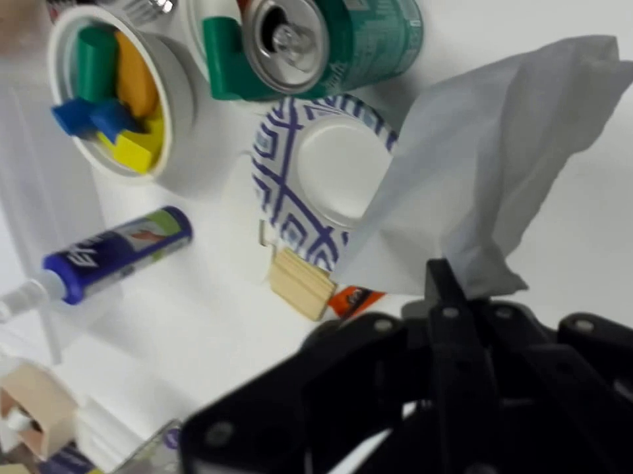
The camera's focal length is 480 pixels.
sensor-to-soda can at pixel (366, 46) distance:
27 cm
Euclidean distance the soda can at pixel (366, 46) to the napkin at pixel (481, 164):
16 cm
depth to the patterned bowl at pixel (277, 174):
42 cm
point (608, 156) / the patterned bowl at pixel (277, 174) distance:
25 cm
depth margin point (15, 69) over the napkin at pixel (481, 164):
45 cm
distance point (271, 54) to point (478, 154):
16 cm
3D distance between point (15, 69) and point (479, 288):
64 cm
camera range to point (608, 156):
30 cm
